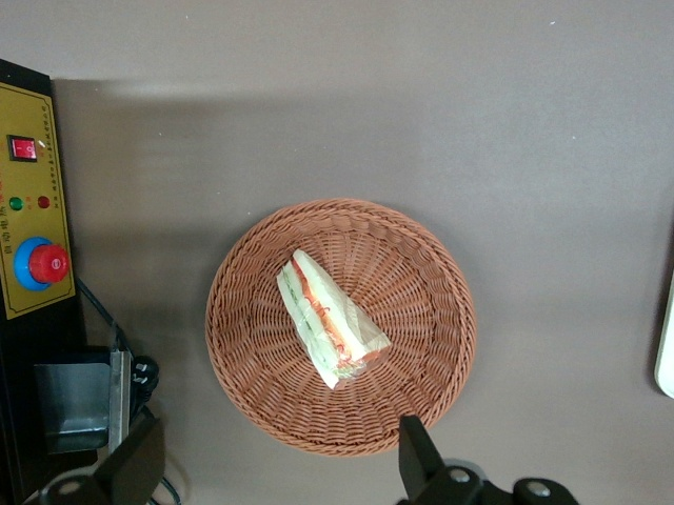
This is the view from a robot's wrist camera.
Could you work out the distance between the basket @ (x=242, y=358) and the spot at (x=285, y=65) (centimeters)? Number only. 33.5
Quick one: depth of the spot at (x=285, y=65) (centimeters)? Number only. 44.7
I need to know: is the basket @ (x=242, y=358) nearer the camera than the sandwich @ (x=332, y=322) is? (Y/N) N
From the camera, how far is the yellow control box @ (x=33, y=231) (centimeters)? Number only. 42.6
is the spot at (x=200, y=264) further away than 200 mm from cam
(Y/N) Y
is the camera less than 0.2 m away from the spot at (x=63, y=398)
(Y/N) N
